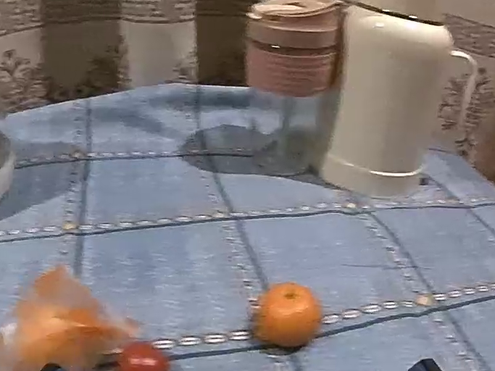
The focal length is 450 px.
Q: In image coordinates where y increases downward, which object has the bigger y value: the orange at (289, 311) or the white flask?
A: the orange
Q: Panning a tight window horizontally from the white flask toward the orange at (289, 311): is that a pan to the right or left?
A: left
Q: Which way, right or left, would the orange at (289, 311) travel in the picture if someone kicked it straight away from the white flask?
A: left
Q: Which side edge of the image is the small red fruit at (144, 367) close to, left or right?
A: left
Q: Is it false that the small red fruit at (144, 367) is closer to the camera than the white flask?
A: no
